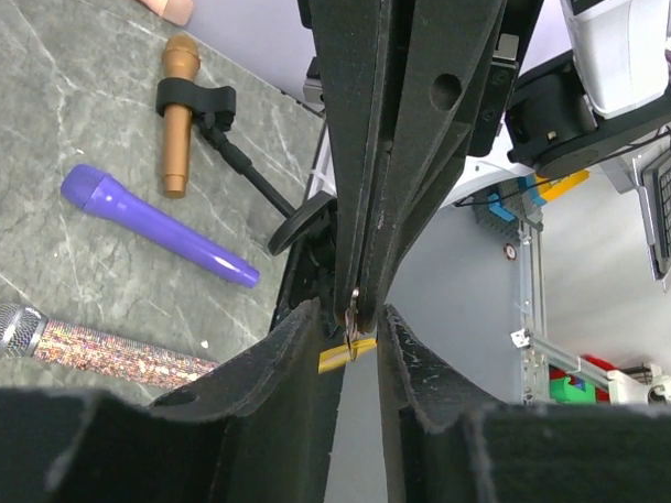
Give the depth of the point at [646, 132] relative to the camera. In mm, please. 386 mm
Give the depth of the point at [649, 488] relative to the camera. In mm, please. 29 mm
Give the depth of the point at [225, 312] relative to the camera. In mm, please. 595 mm
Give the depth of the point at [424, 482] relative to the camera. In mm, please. 54 mm
